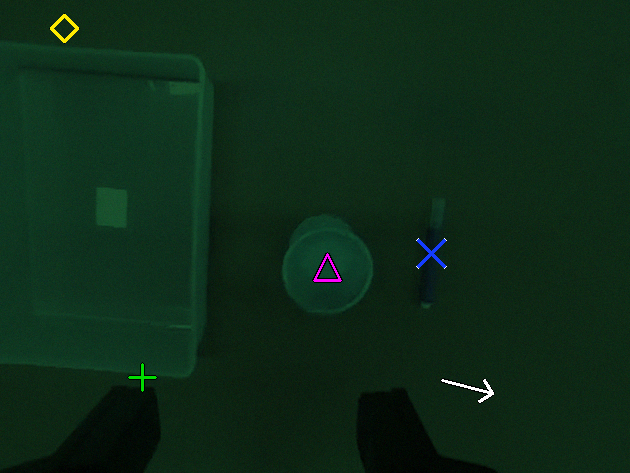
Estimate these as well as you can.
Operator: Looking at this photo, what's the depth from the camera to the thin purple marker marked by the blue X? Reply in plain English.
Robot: The thin purple marker marked by the blue X has a depth from the camera of 56.1 cm.
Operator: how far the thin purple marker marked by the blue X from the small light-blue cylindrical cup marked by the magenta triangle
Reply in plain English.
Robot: The direct distance between the thin purple marker marked by the blue X and the small light-blue cylindrical cup marked by the magenta triangle works out to 12.5 cm.
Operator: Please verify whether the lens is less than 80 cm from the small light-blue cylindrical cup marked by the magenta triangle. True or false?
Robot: true
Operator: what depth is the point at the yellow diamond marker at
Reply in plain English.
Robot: Looking through the camera, the point at the yellow diamond marker is about 50.5 cm away.
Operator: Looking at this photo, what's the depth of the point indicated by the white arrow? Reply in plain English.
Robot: Along the camera's viewing axis, the point indicated by the white arrow is 61.2 cm out.
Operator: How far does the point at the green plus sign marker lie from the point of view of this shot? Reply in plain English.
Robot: The camera sees the point at the green plus sign marker at a depth of 59.1 cm.
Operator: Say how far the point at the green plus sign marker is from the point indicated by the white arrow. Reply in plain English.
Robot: From the point at the green plus sign marker to the point indicated by the white arrow it is 45.7 cm.
